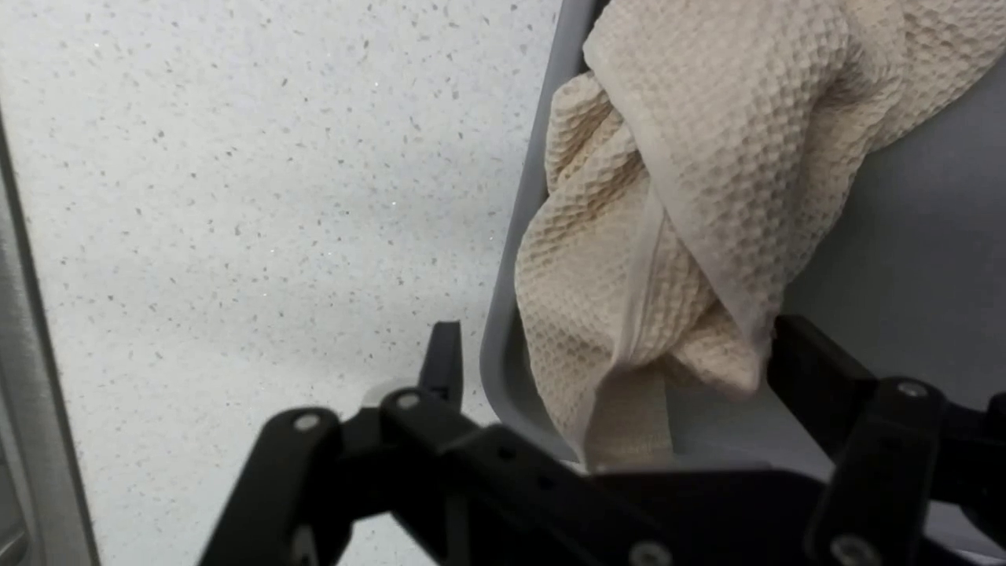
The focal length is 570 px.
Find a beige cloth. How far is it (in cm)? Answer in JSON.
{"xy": [724, 142], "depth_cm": 16.5}
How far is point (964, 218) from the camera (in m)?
0.243
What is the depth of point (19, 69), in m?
0.251
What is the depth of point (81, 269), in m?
0.289
